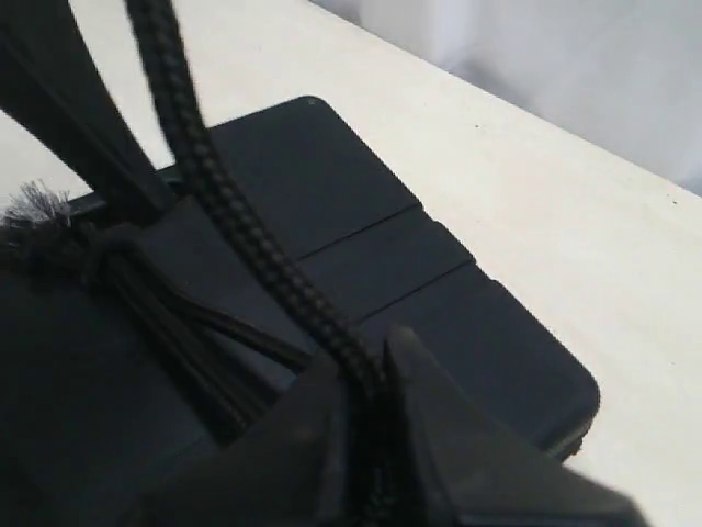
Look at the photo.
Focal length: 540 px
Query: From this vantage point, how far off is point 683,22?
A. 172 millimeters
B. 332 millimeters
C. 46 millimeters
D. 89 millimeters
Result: B
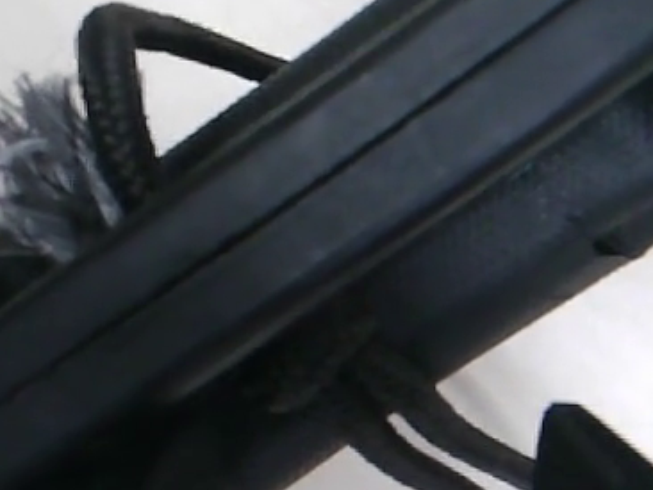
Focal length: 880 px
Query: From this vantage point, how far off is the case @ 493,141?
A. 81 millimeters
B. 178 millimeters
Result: A
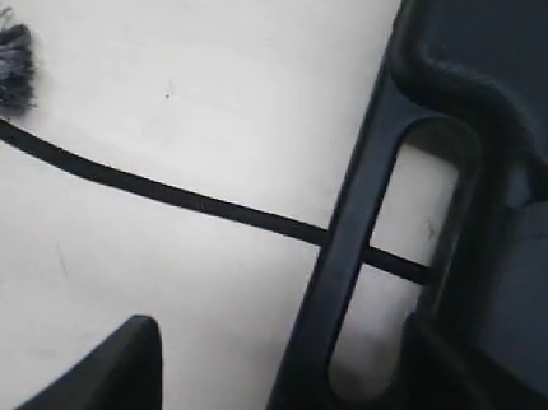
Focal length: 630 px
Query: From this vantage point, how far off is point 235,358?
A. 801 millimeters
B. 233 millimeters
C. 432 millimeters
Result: B
